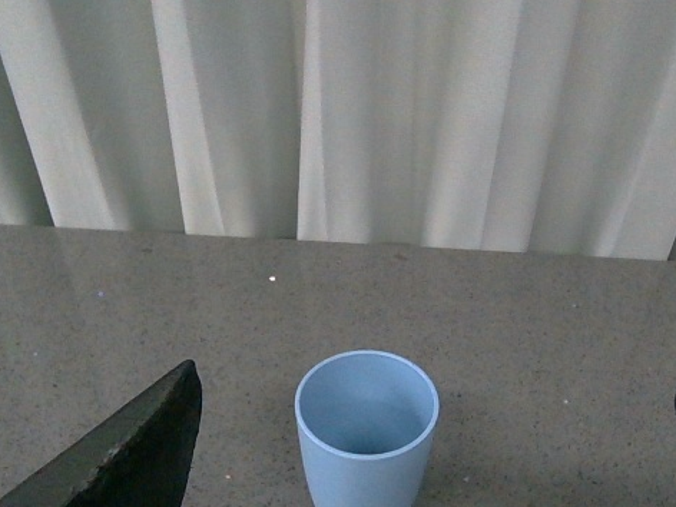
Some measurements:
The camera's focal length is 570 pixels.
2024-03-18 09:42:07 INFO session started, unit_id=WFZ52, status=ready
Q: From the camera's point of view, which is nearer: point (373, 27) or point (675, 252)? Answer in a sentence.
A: Measured from the camera, the closer of point (373, 27) and point (675, 252) is point (373, 27).
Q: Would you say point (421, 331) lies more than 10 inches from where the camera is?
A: Yes
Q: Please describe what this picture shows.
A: The picture shows an empty light blue cup on a speckled grey-brown surface, with a pale curtain behind it and a dark gripper part at the lower left.
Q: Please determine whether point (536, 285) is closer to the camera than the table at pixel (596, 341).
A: No
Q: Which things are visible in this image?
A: Cup, speckled surface, curtain, dark gripper part
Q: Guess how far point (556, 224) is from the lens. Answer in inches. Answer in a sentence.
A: From where the picture was taken, point (556, 224) is about 25.5 inches away.
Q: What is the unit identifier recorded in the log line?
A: WFZ52
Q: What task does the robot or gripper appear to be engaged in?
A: Possibly approaching a cup
